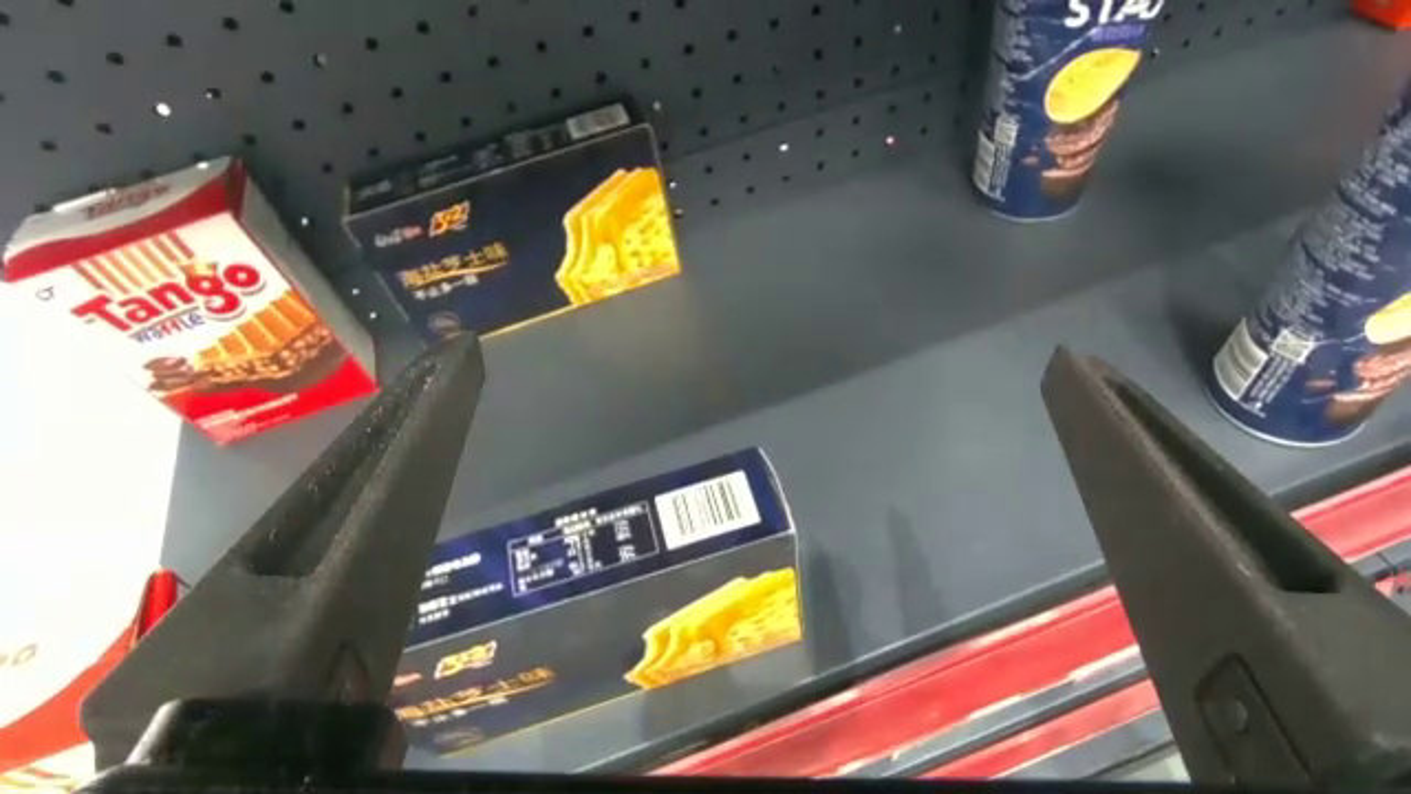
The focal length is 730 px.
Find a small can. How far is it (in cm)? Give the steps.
Location: (1065, 54)
Opposite edges: (986, 95), (1117, 114)
Size in the image = √((1117 - 986)² + (114 - 95)²) = 132 px
Physical size ≈ 6.9 cm
Distance = focal length · physical size / size in the image = 730 · 6.9 / 132 = 38.2 cm
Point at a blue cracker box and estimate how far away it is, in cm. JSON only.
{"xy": [625, 592], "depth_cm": 21.9}
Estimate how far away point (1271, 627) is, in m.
0.07
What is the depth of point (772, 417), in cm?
37.5
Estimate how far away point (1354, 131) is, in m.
0.46
